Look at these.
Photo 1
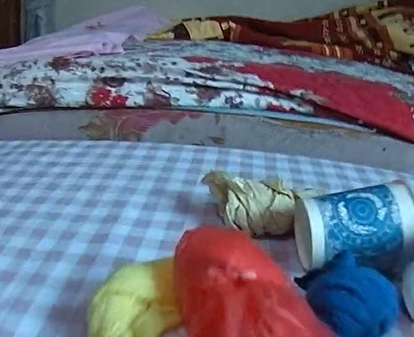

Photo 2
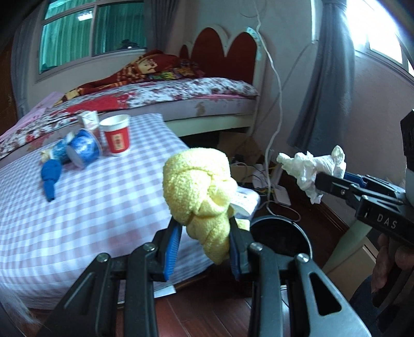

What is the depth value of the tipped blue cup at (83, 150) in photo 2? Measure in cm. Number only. 25.5
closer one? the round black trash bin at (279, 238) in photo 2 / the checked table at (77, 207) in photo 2 checked table
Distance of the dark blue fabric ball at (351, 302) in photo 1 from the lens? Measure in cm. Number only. 17.4
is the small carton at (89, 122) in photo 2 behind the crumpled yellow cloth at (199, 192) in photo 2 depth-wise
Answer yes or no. Yes.
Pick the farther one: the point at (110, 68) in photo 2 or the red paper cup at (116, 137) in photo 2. point at (110, 68) in photo 2
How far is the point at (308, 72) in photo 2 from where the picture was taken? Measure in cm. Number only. 58.1
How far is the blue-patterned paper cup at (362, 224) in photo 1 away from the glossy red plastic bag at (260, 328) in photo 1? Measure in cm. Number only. 14.7
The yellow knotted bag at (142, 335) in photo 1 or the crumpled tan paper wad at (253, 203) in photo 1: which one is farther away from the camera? crumpled tan paper wad
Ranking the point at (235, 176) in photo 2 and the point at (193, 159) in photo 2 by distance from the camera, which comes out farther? point at (235, 176) in photo 2
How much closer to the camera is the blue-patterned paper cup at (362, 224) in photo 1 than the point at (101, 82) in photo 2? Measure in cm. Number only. 89.5
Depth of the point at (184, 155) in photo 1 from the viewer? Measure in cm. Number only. 46.7
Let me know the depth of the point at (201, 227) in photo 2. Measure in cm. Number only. 9.2
